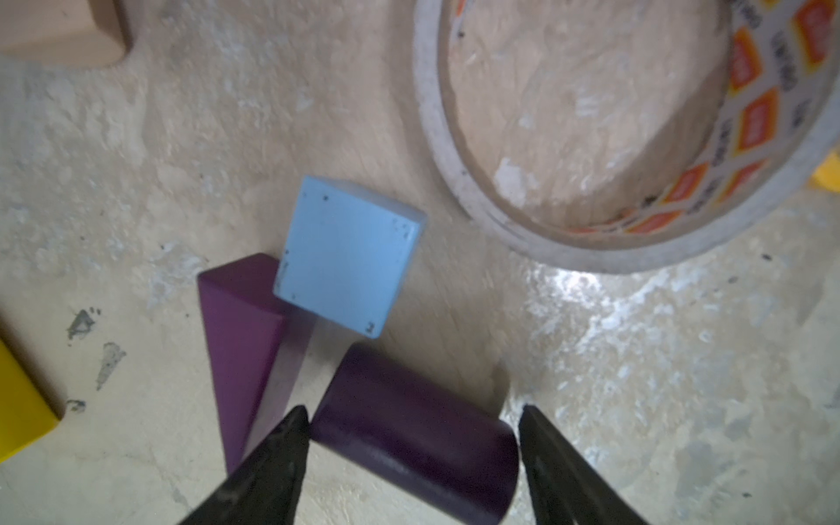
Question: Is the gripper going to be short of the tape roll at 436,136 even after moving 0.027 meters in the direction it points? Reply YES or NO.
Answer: NO

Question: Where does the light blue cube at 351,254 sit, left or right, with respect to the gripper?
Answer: I'd say left.

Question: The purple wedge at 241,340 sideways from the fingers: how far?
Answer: My estimate is 1.9 inches to the left.

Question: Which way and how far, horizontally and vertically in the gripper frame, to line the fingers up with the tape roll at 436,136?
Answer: You'd move 0.2 inches to the right and 3.2 inches up.

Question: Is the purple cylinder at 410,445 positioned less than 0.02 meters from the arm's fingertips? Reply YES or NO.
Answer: YES

